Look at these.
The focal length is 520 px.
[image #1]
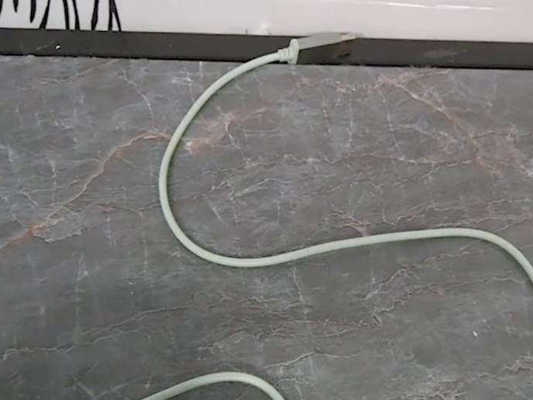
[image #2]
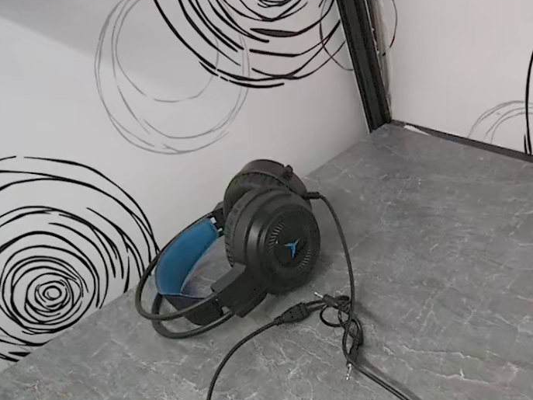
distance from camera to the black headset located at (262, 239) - 50.2cm
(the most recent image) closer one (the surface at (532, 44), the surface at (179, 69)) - the surface at (532, 44)
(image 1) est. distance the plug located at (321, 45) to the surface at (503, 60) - 12.6cm
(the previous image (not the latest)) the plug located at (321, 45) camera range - 35.8cm
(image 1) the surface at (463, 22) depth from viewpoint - 36.8cm
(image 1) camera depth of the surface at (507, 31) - 36.9cm
